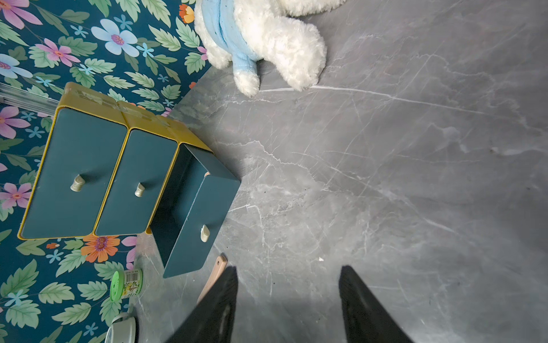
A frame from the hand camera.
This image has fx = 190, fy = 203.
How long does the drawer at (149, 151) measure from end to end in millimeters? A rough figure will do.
about 182 millimetres
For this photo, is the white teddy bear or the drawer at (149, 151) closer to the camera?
the white teddy bear
